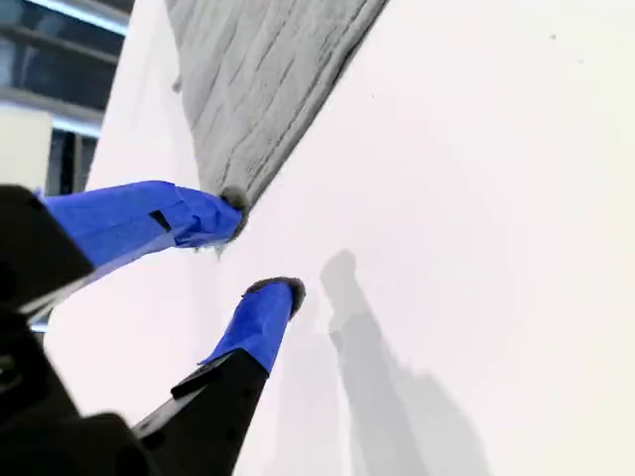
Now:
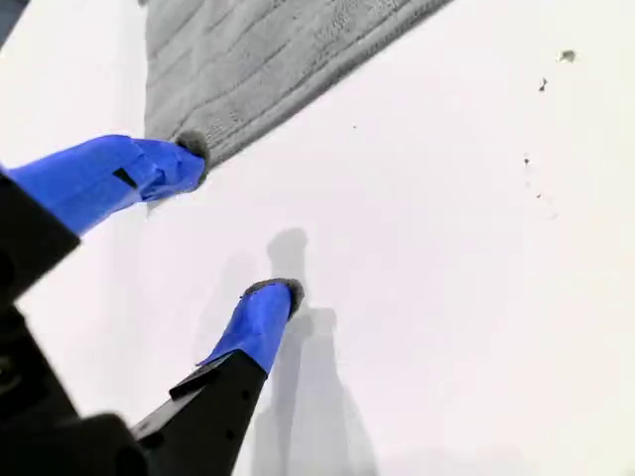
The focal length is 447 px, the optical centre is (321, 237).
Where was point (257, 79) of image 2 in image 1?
[277, 100]
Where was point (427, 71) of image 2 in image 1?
[419, 15]
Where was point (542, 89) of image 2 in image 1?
out of view
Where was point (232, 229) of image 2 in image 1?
[286, 241]
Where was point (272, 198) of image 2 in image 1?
[313, 197]
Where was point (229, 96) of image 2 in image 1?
[259, 126]
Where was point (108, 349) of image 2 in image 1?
hidden
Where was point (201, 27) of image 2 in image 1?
[226, 81]
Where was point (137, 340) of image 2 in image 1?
hidden
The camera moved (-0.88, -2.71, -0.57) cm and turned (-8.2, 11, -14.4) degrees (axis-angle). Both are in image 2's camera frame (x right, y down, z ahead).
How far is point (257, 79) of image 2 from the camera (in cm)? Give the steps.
Match in image 1: (277, 100)
Lens distortion: small
With the camera's turn undone = (277, 100) rotated by (8.2, -11, 14.4) degrees = (231, 2)
Disparity in y = 2 - 79 = -77 px
Pixels from centre = 2 - 237 = -235 px
Depth = (focal length * move down - pixels from centre * move ahead) / disparity = (447 * (-2.71) - (-235) * (-0.57)) / (-77) = (-1211.37 - 133.95) / (-77) = -1345.32 / (-77) = 17.5 cm
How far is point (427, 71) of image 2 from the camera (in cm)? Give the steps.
Match in image 1: (419, 15)
Lens distortion: small
With the camera's turn undone = (419, 15) rotated by (8.2, -11, 14.4) degrees = (399, -38)
Disparity in y = -38 - 71 = -109 px
Pixels from centre = -38 - 237 = -275 px
Depth = (focal length * move down - pixels from centre * move ahead) / disparity = (447 * (-2.71) - (-275) * (-0.57)) / (-109) = (-1211.37 - 156.75) / (-109) = -1368.12 / (-109) = 12.6 cm
